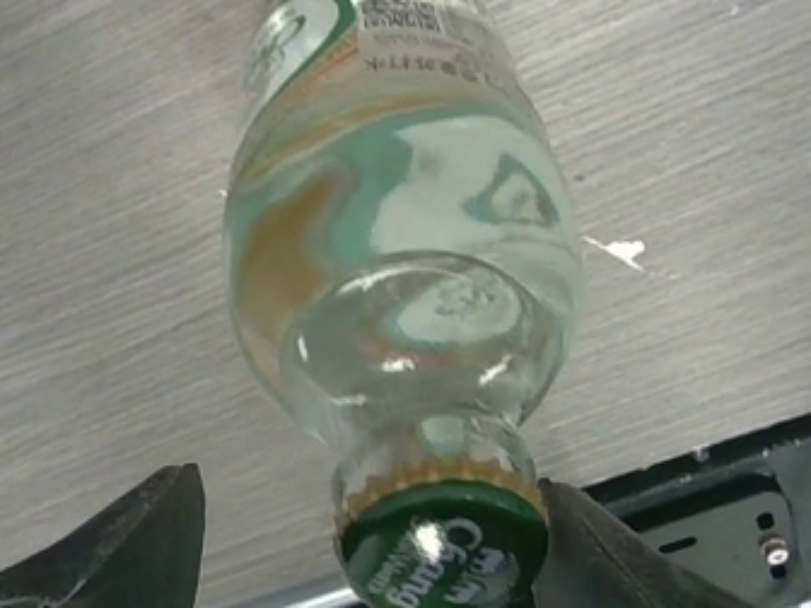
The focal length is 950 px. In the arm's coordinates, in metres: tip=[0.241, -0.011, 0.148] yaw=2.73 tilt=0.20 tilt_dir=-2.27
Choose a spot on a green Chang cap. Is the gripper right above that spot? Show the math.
Green Chang cap: pixel (438, 553)
Going straight down, the gripper lands at: (341, 100)
Gap right in the picture ≈ 0.008 m
Gap up in the picture ≈ 0.014 m, after correcting for the viewing angle (in raw pixels, the point is below the landing spot)
Picture right, in the arm's axes = (cos(yaw), sin(yaw)) = (cos(2.73), sin(2.73)) = (-0.916, 0.400)
Picture up, in the arm's axes = (-sin(yaw), cos(yaw)) = (-0.400, -0.916)
Move = gap right * picture right + gap up * picture up = 0.008 * (-0.916, 0.400) + 0.014 * (-0.400, -0.916) = (-0.013, -0.010) m
Target = tip + move = (0.241, -0.011) + (-0.013, -0.010) = (0.228, -0.021) m
Length of the move = sqrt((-0.013)^2 + (-0.010)^2) = 0.016 m
Lined up (within 0.02 m)? 0.016 < 0.02, so yes
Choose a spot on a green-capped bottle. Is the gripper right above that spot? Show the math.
Green-capped bottle: pixel (401, 223)
Going straight down, the gripper lands at: (341, 100)
Gap right in the picture ≈ 0.006 m
Gap up in the picture ≈ 0.035 m, after correcting for the viewing angle (in raw pixels, the point is below the landing spot)
Picture right, in the arm's axes = (cos(yaw), sin(yaw)) = (cos(2.73), sin(2.73)) = (-0.916, 0.400)
Picture up, in the arm's axes = (-sin(yaw), cos(yaw)) = (-0.400, -0.916)
Move = gap right * picture right + gap up * picture up = 0.006 * (-0.916, 0.400) + 0.035 * (-0.400, -0.916) = (-0.019, -0.030) m
Target = tip + move = (0.241, -0.011) + (-0.019, -0.030) = (0.222, -0.041) m
Length of the move = sqrt((-0.019)^2 + (-0.030)^2) = 0.036 m
Lined up (within 0.02 m)? 0.036 >= 0.02, so no
